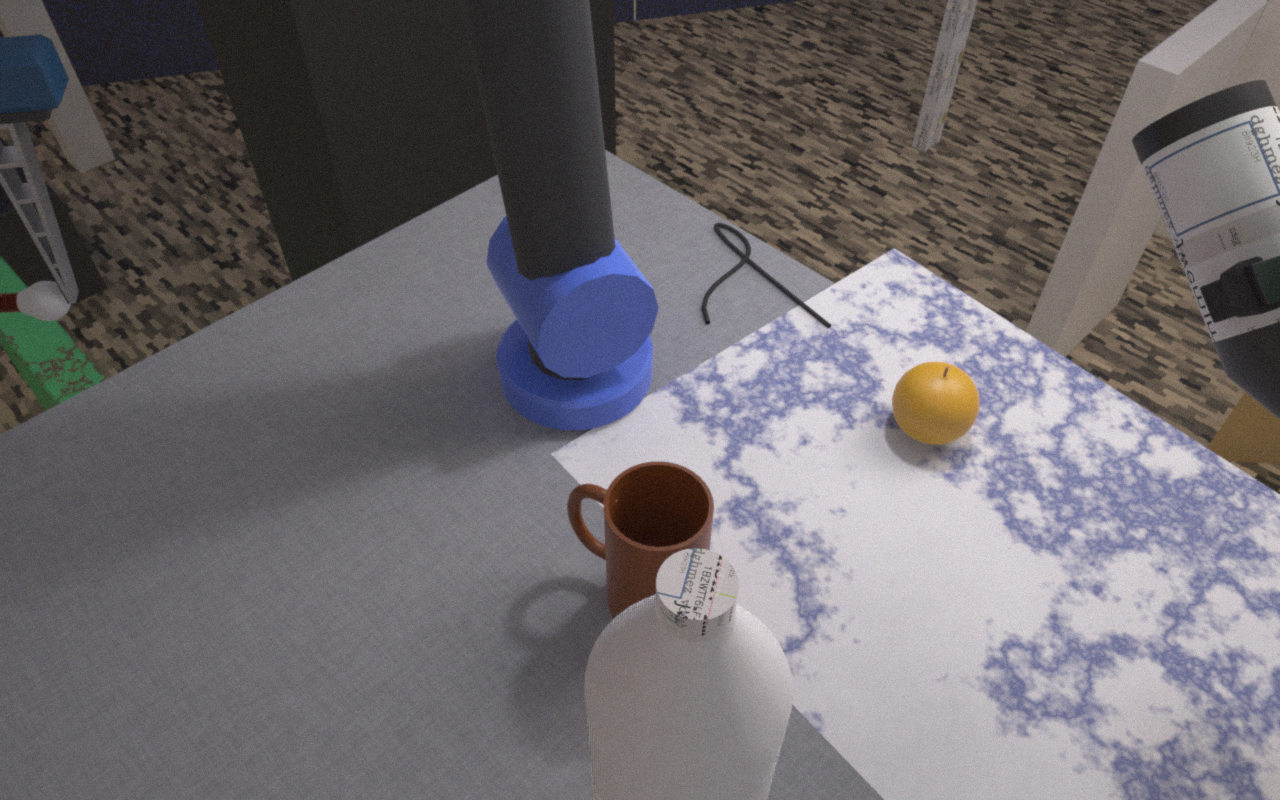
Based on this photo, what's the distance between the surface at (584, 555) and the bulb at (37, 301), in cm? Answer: 39.2 centimeters
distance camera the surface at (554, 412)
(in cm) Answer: 78.4 centimeters
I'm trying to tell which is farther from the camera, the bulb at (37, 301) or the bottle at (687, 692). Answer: The bulb
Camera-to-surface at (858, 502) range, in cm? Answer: 75.5 centimeters
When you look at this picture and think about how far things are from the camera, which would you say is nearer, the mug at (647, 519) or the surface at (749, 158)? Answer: The mug at (647, 519)
